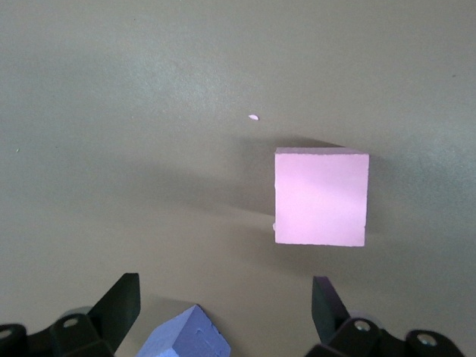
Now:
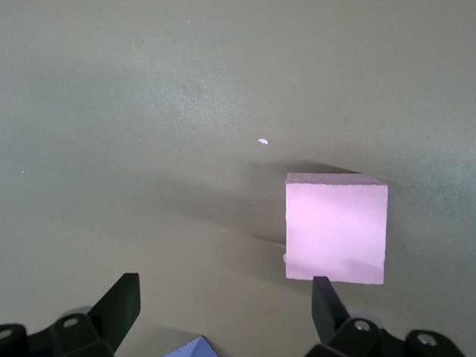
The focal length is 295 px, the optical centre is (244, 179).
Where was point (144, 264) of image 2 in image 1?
[140, 237]
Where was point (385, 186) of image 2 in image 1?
[366, 155]
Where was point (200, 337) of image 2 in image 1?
[195, 306]
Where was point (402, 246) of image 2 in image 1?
[384, 216]
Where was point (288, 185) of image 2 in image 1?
[277, 155]
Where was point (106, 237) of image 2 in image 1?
[102, 213]
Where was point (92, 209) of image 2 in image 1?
[88, 186]
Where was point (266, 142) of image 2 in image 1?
[256, 118]
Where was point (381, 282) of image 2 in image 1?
[362, 244]
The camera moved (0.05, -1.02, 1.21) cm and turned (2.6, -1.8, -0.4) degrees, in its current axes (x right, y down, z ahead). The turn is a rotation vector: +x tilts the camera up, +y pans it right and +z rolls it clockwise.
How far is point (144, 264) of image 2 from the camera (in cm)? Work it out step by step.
Match in image 1: (140, 237)
Lens distortion: small
Without the rotation = (140, 237) rotated by (-2.6, 1.8, 0.4) degrees = (149, 250)
Disparity in y = 250 - 264 = -14 px
Pixels from centre = 250 - 179 = 71 px
Depth = (focal length * move down - pixels from centre * move ahead) / disparity = (295 * (-1.02) - 71 * 1.21) / (-14) = (-300.9 - 85.91) / (-14) = -386.81 / (-14) = 27.6 cm
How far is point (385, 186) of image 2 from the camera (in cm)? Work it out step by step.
Match in image 1: (366, 155)
Lens distortion: small
Without the rotation = (366, 155) rotated by (-2.6, 1.8, 0.4) degrees = (377, 169)
Disparity in y = 169 - 186 = -17 px
Pixels from centre = 169 - 179 = -10 px
Depth = (focal length * move down - pixels from centre * move ahead) / disparity = (295 * (-1.02) - (-10) * 1.21) / (-17) = (-300.9 - (-12.1)) / (-17) = -288.8 / (-17) = 17.0 cm
